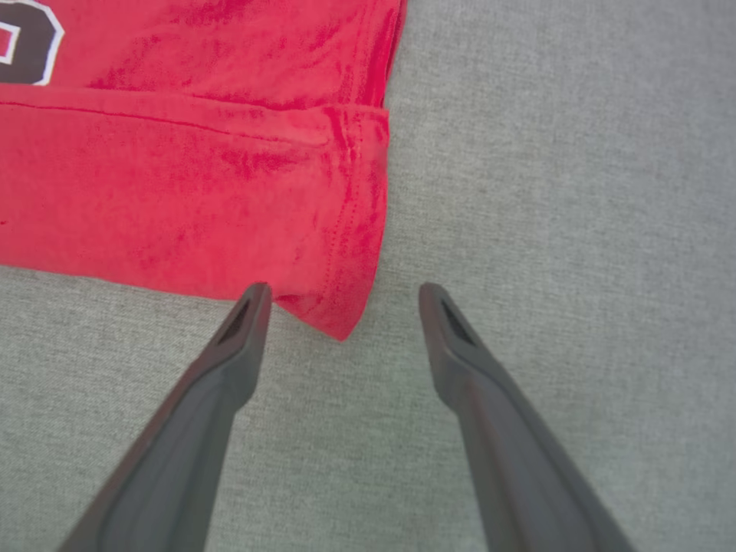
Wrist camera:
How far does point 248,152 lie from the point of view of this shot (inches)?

5.6 in.

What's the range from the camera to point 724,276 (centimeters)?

17.8 cm.

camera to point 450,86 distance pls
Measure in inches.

6.5 in.

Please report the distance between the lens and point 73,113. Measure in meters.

0.132 m.

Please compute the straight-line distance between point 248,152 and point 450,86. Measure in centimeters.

9.3 cm.

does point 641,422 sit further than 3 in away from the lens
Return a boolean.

True

